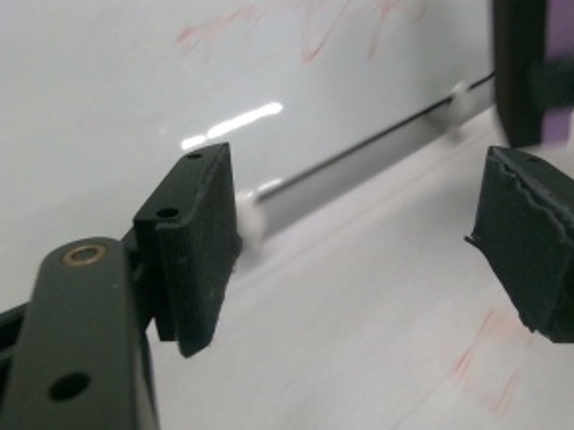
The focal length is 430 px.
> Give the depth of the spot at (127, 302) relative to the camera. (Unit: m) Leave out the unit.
0.068
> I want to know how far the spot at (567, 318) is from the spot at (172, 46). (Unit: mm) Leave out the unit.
176
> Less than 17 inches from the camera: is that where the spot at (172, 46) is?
Yes.
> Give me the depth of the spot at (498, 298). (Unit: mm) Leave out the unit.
214
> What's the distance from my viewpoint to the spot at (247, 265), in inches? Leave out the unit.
8.7
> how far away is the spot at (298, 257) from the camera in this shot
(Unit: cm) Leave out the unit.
22.6
